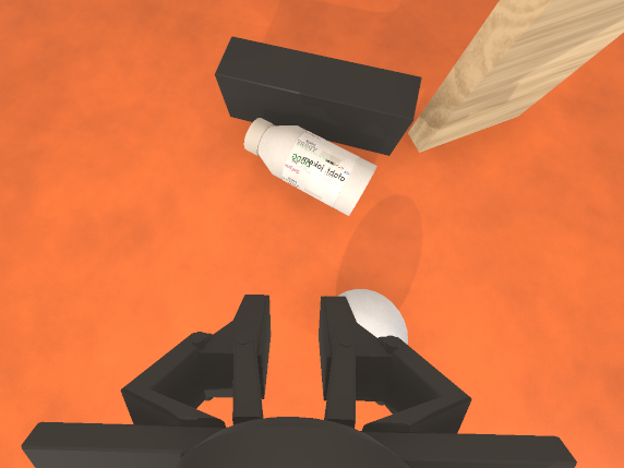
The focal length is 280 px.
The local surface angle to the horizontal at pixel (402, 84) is 0 degrees.
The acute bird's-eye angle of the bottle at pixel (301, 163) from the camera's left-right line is 30 degrees.
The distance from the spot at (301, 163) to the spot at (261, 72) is 79 mm.
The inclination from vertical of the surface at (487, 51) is 0 degrees.
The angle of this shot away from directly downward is 12 degrees.
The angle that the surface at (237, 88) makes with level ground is 90 degrees.
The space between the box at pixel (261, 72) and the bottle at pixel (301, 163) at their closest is 10 mm.
